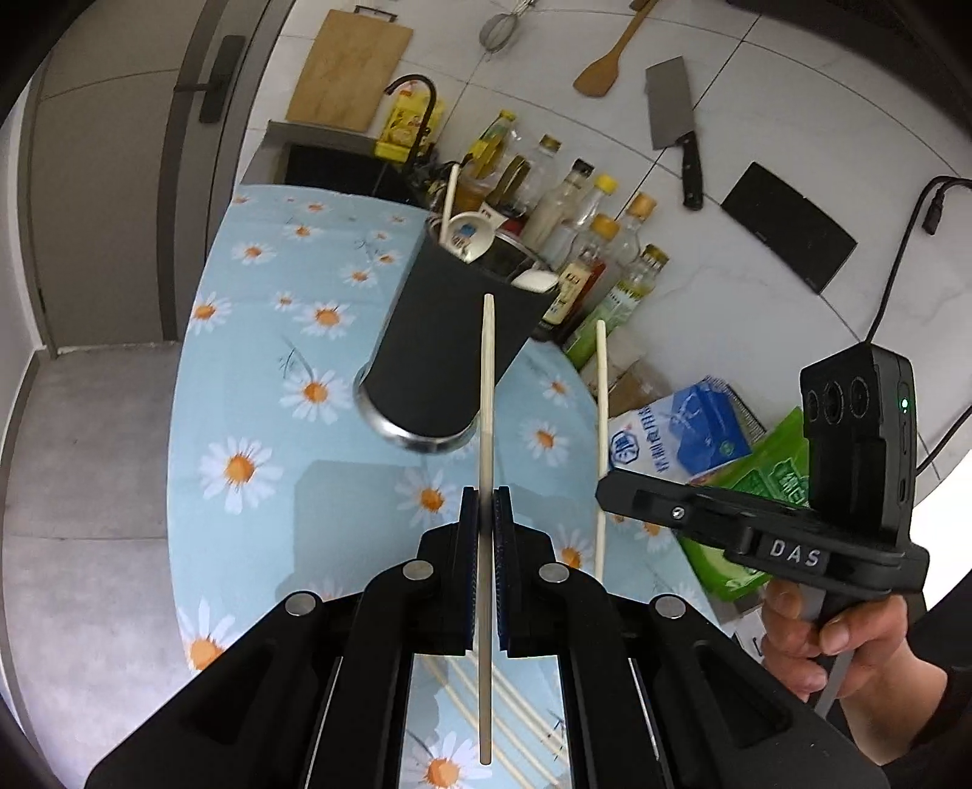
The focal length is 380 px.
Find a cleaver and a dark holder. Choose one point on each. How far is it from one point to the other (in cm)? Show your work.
Cleaver: pixel (680, 124), depth ~ 37.5 cm
Dark holder: pixel (417, 390), depth ~ 27.4 cm
Difference across the image ~ 51.7 cm
Depth difference = 37.5 - 27.4 = 10.1 cm
Straight-line distance = sqrt(difference across the image**2 + depth difference**2) = sqrt(51.7**2 + 10.1**2) = 52.7 cm
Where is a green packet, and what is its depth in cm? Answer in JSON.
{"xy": [777, 467], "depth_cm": 30.9}
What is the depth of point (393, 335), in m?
0.26
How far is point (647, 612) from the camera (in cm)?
6.5
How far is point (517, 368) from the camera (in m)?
0.46
